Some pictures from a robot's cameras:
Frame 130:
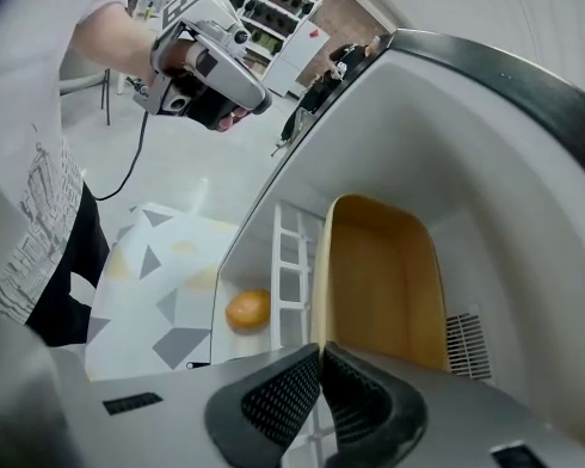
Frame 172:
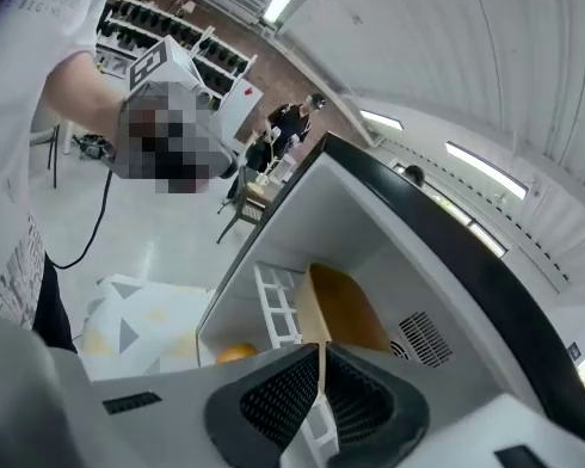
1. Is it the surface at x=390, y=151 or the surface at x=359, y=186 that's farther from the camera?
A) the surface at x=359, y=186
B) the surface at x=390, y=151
B) the surface at x=390, y=151
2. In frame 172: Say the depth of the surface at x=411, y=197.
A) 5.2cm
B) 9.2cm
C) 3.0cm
B) 9.2cm
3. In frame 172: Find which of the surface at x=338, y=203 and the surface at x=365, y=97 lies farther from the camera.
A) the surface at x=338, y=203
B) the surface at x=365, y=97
B) the surface at x=365, y=97
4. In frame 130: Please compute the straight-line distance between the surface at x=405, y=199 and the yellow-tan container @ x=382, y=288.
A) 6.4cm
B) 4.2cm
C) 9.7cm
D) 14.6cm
C) 9.7cm
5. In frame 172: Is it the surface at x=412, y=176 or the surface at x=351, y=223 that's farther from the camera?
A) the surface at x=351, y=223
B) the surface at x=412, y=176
B) the surface at x=412, y=176
